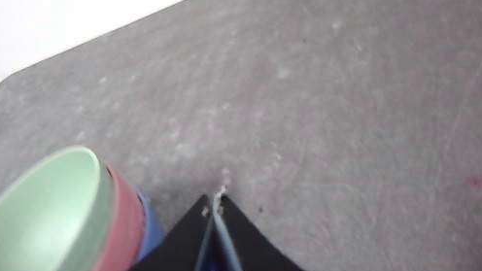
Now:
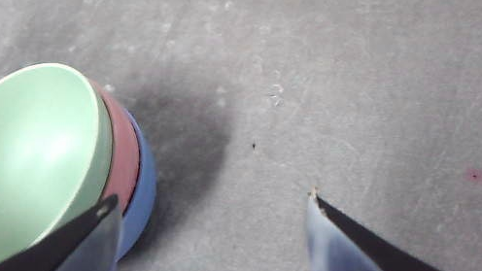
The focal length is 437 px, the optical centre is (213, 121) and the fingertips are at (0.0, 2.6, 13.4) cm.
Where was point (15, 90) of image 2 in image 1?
[34, 186]
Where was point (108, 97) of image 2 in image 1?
[112, 166]
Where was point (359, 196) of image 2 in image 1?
[368, 229]
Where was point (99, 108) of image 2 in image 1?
[101, 171]
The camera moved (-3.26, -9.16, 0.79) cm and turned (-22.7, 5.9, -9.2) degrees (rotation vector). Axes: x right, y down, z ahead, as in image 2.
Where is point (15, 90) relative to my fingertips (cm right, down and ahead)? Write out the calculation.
Same point in image 1: (34, 186)
Lens distortion: small
With the camera's turn undone = (34, 186) rotated by (22.7, -5.9, 9.2) degrees = (-23, -27)
Disparity in y = -27 - 90 = -117 px
Pixels from centre = -27 - 121 = -148 px
Depth = (focal length * move down - pixels from centre * move ahead) / disparity = (437 * (-9.16) - (-148) * 0.79) / (-117) = (-4002.92 - (-116.92)) / (-117) = -3886 / (-117) = 33.2 cm
Right of the camera = (x - centre x) * depth / focal length = (15 - 213) * 33.2 / 437 = -15.0 cm
Down from the camera = (y - centre y) * depth / focal length = (90 - 121) * 33.2 / 437 = -2.4 cm
From the fingertips = (right, down, depth) - fingertips = (-15.0, -2.4, 33.2) - (0.0, 2.6, 13.4) = (-15.0, -5.0, 19.8) cm
Would the fingertips close on that exact spot? no
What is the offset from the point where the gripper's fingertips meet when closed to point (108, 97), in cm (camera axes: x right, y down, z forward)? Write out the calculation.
Same point in image 1: (112, 166)
Lens distortion: small
With the camera's turn undone = (112, 166) rotated by (22.7, -5.9, 9.2) degrees = (65, -34)
Disparity in y = -34 - 97 = -131 px
Pixels from centre = -34 - 121 = -155 px
Depth = (focal length * move down - pixels from centre * move ahead) / disparity = (437 * (-9.16) - (-155) * 0.79) / (-131) = (-4002.92 - (-122.45)) / (-131) = -3880.47 / (-131) = 29.6 cm
Right of the camera = (x - centre x) * depth / focal length = (108 - 213) * 29.6 / 437 = -7.1 cm
Down from the camera = (y - centre y) * depth / focal length = (97 - 121) * 29.6 / 437 = -1.6 cm
From the fingertips = (right, down, depth) - fingertips = (-7.1, -1.6, 29.6) - (0.0, 2.6, 13.4) = (-7.1, -4.2, 16.2) cm
Would the fingertips close on that exact spot? no
